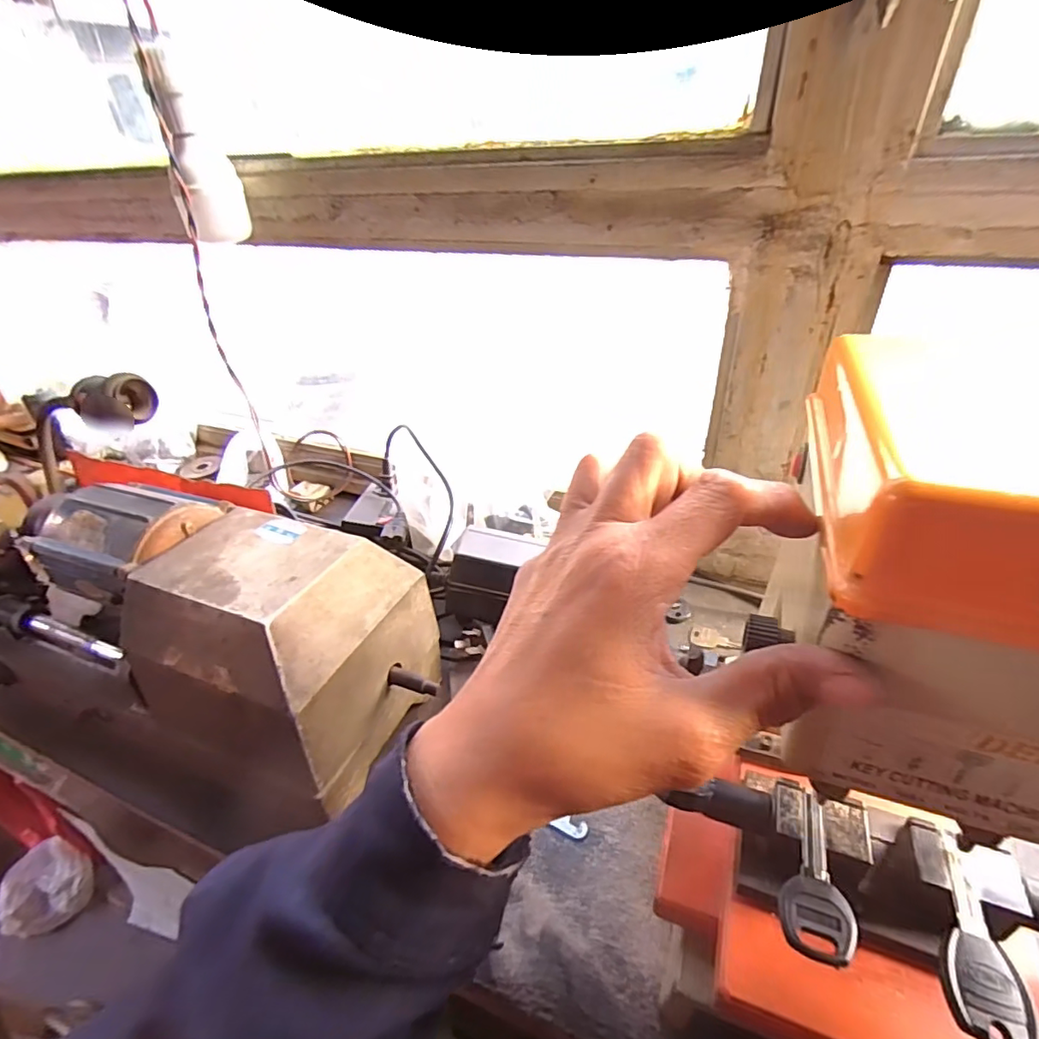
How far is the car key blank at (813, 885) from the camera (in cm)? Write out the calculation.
Edges: (804, 791), (853, 958)
True size ≈ 7.2 cm
Size in the image = √((853 - 804)² + (958 - 791)²) = 174 px
Focal length ≈ 550 px
Depth = focal length · true size / size in the image = 550 · 7.2 / 174 = 22.8 cm
